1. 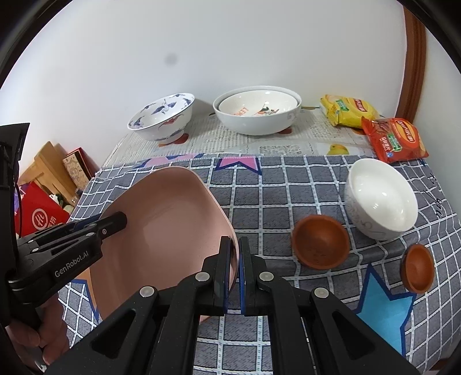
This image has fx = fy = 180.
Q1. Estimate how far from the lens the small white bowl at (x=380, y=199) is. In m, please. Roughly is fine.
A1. 0.20 meters.

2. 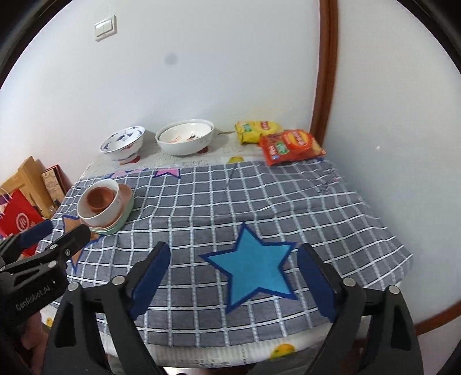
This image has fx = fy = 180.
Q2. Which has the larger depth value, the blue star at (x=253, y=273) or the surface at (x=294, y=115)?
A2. The surface at (x=294, y=115).

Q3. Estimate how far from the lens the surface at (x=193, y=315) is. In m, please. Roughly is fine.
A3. 0.23 meters.

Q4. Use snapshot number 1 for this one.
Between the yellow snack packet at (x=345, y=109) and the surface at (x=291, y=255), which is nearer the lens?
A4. The surface at (x=291, y=255).

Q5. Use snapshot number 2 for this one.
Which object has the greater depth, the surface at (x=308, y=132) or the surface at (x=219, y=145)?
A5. The surface at (x=308, y=132).

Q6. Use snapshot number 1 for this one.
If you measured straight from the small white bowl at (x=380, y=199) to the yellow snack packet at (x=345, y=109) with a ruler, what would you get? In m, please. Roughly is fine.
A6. 0.24 meters.

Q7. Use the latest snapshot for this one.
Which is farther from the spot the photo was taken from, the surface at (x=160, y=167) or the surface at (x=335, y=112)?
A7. The surface at (x=335, y=112).

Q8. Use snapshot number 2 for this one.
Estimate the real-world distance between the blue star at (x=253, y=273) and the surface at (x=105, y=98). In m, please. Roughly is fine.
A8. 0.76 meters.

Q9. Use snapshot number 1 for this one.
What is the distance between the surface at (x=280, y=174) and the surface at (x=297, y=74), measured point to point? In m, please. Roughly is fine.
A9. 0.32 meters.

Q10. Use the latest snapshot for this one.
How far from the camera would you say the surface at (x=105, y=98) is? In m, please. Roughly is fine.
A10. 0.47 meters.

